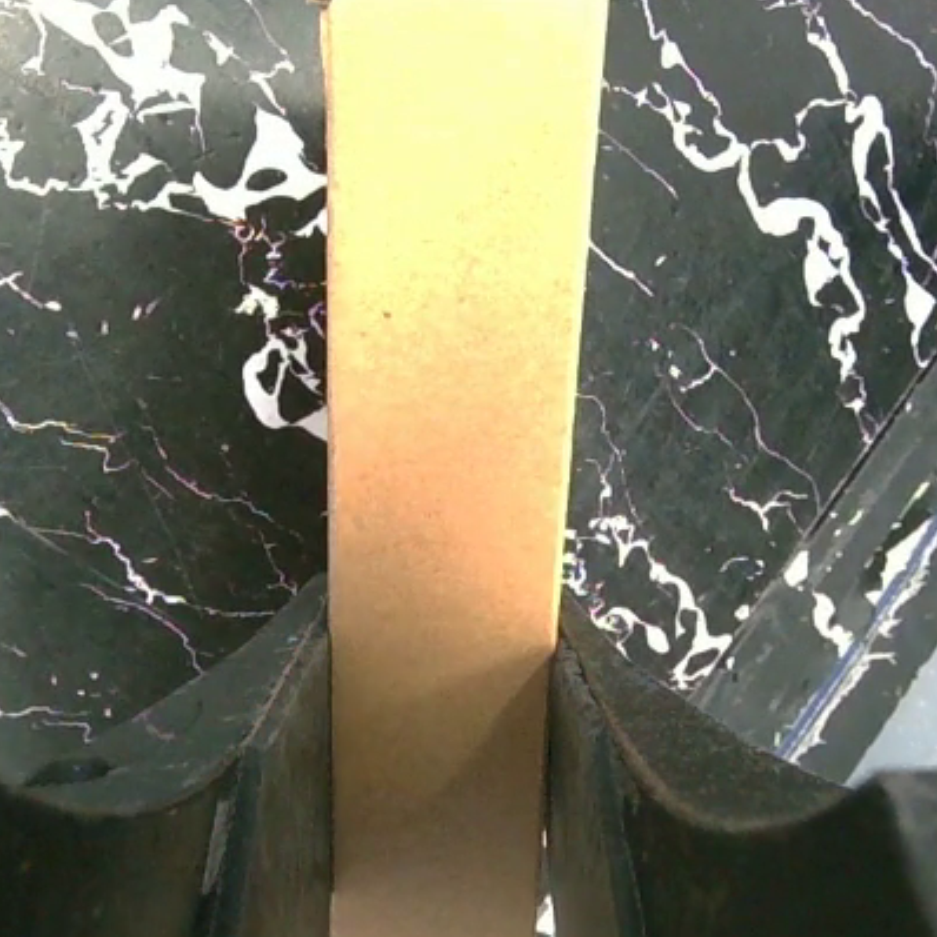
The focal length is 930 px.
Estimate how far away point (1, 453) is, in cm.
20.3
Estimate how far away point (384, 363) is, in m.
0.107
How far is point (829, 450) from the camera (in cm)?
34.8
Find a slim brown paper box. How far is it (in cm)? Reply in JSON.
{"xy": [460, 57], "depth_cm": 9.7}
